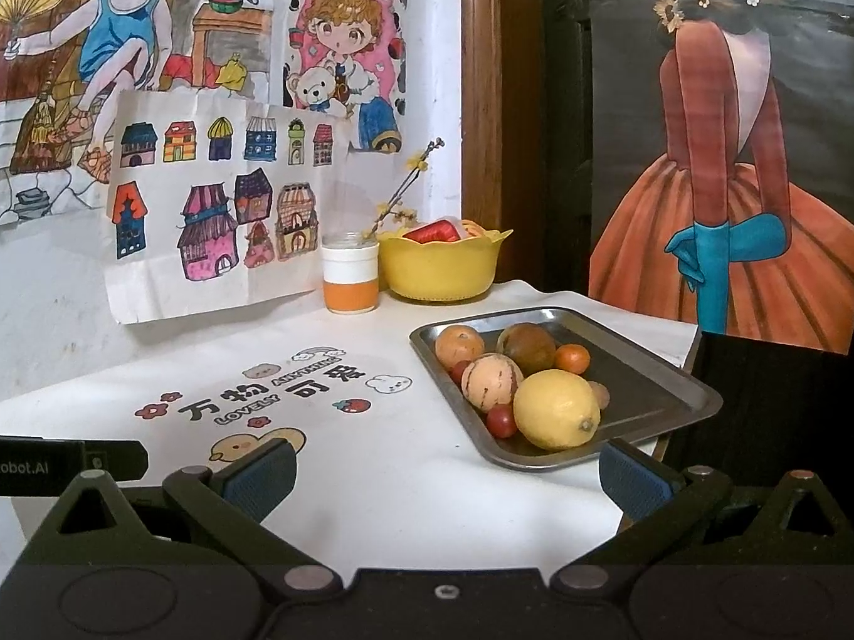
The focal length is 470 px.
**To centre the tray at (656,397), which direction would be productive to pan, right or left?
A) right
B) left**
A)

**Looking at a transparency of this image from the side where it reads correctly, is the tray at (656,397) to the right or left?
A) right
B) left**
A)

